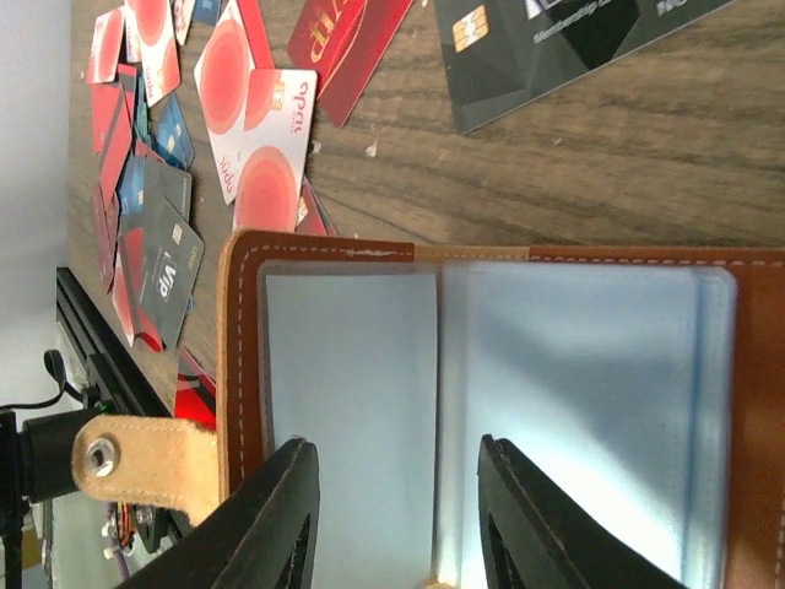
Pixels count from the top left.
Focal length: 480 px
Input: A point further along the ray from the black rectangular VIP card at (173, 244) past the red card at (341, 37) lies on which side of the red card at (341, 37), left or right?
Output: Right.
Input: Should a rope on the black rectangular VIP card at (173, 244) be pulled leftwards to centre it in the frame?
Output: No.
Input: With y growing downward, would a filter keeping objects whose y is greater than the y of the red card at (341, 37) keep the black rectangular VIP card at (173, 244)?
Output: Yes.
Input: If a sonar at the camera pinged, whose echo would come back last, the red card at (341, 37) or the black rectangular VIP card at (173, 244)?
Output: The black rectangular VIP card.
